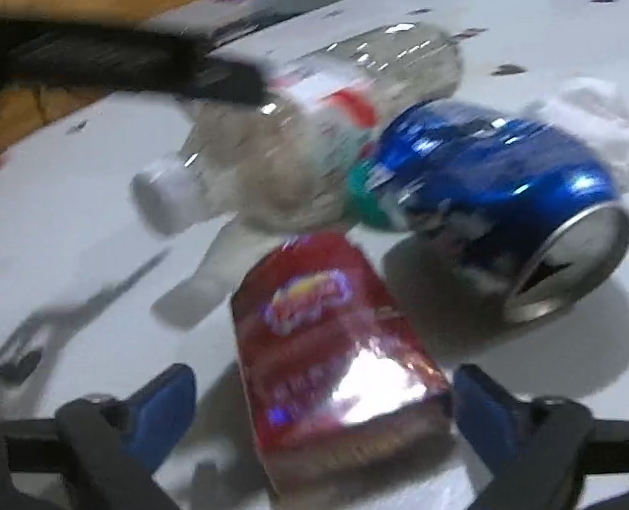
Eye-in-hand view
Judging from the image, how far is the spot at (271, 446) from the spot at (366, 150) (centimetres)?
18.0 cm
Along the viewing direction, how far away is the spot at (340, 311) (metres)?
0.139 m
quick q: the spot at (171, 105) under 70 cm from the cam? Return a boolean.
True
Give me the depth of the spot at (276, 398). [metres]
0.126 m
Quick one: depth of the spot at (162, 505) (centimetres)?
6.3 cm
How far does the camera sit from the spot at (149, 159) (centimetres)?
41.6 cm
